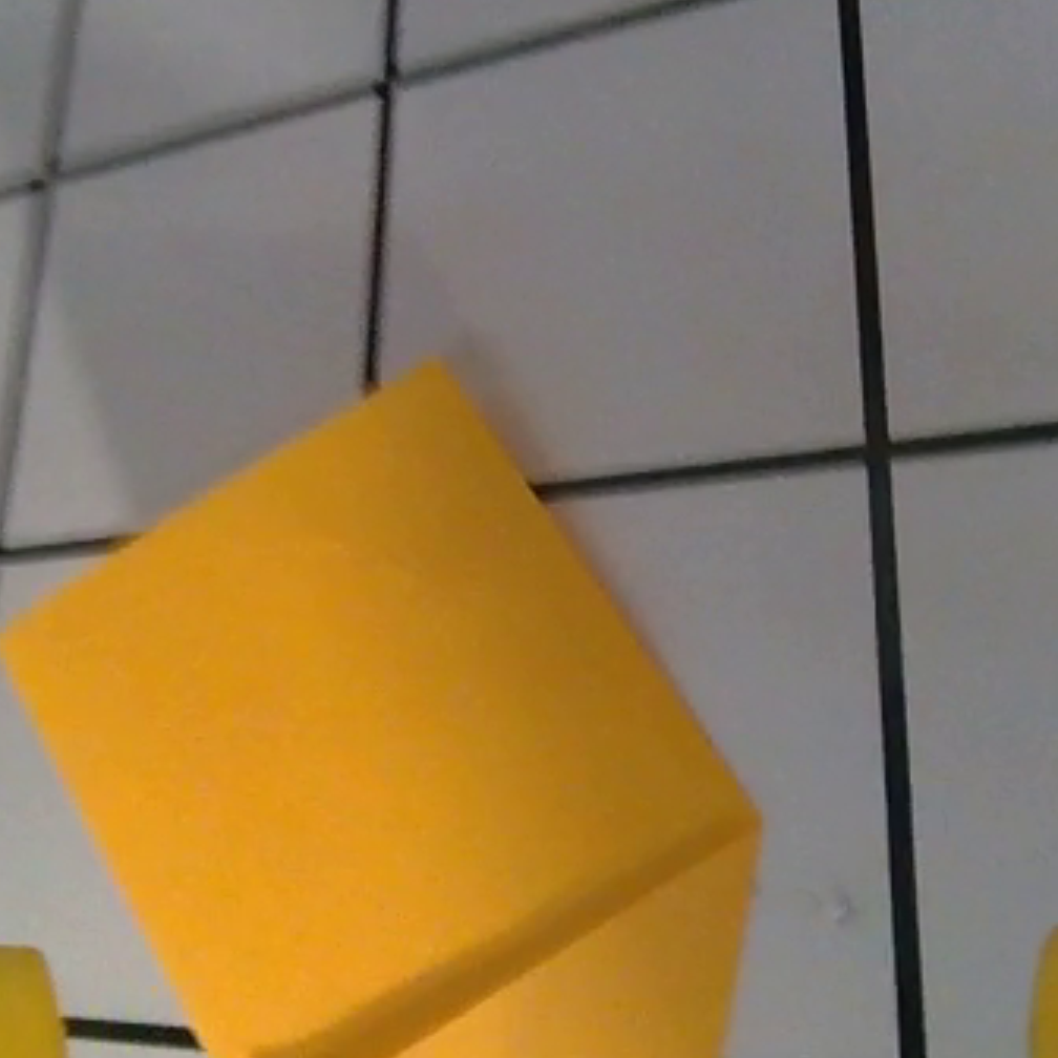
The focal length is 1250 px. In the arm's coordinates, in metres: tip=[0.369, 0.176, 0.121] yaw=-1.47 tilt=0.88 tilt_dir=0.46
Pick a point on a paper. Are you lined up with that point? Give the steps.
Paper: at (404, 804)
Where the gripper would land if it went straight down: (819, 989)
Gap right in the picture ≈ -0.064 m
Gap up in the picture ≈ 0.031 m
Picture right, in the arm's axes = (cos(yaw), sin(yaw)) = (cos(-1.47), sin(-1.47)) = (0.101, -0.995)
Picture up, in the arm's axes = (-sin(yaw), cos(yaw)) = (0.995, 0.101)
Move = gap right · picture right + gap up · picture up = -0.064 · (0.101, -0.995) + 0.031 · (0.995, 0.101) = (0.024, 0.067) m
Goal = tip + move = (0.369, 0.176) + (0.024, 0.067) = (0.393, 0.243) m
Length of the move = √(0.024² + 0.067²) = 0.071 m
Lined up (within 0.02 m)? 0.071 ≥ 0.02, so no
